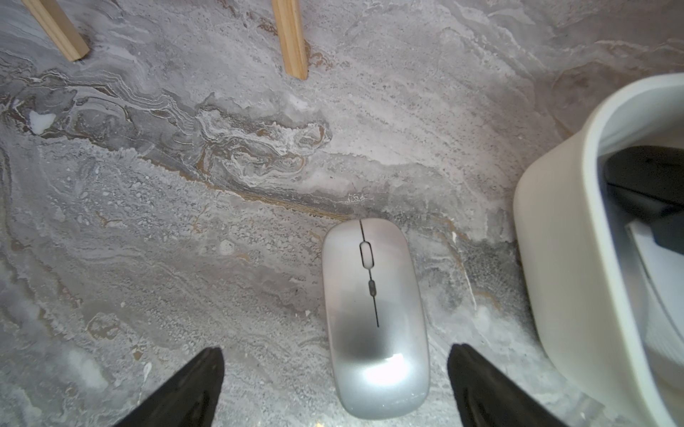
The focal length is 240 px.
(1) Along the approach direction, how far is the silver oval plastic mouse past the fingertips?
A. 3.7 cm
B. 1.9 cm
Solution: A.
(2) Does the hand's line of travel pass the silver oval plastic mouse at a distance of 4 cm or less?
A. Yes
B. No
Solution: A.
